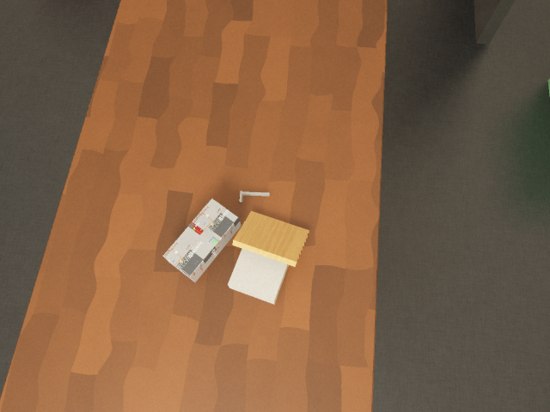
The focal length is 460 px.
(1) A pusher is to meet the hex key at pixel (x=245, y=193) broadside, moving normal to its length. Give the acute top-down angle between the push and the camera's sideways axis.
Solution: 84 deg
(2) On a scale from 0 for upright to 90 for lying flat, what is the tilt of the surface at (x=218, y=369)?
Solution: 90 deg
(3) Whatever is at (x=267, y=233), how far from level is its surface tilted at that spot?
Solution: 33 deg
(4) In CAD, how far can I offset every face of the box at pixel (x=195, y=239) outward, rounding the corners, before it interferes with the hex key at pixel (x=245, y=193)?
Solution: 2.9 cm
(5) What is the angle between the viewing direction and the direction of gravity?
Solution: 21 deg
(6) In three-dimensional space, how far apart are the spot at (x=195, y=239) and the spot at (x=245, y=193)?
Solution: 12.3 cm
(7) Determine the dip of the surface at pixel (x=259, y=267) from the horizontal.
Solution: 0 deg
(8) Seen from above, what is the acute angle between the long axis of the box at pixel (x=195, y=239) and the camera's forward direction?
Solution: 40 deg
